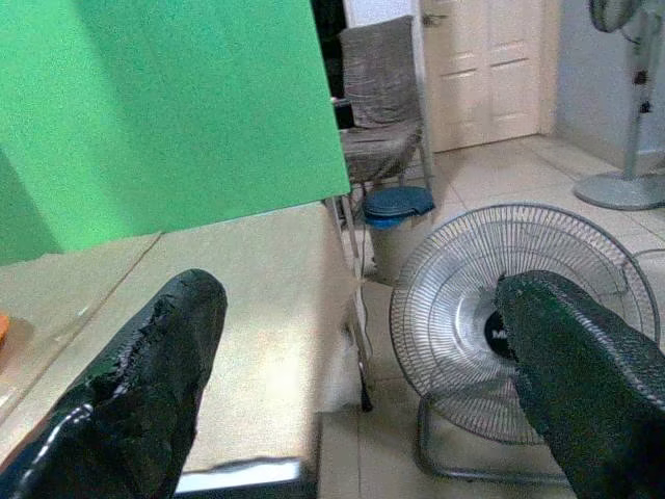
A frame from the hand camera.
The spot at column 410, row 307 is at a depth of 853 millimeters.
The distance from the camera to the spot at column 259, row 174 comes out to 523 millimeters.
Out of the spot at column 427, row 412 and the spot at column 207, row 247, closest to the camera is the spot at column 207, row 247.
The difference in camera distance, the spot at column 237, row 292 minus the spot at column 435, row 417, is -587 millimeters.
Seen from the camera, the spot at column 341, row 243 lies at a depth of 541 millimeters.
